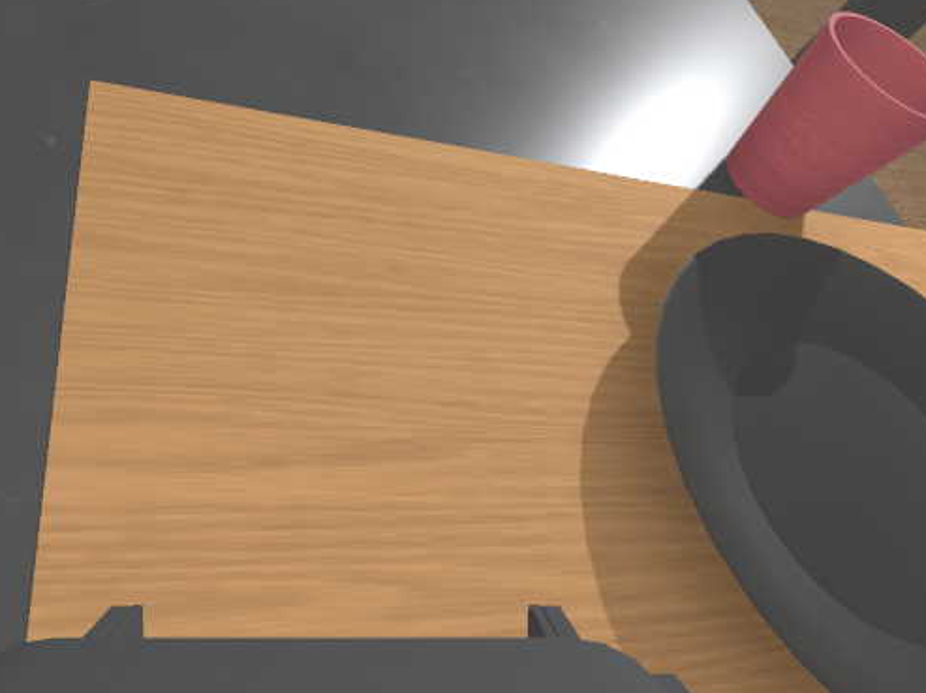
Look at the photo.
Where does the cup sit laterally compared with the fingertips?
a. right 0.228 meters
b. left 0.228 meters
a
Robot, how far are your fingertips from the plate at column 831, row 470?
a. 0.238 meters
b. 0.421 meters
a
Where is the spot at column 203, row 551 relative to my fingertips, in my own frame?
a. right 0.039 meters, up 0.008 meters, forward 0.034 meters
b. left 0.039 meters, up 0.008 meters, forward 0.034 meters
b
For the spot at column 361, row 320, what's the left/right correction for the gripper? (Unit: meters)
Right 0.004 meters
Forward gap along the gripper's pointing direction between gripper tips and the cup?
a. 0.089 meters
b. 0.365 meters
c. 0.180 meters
c
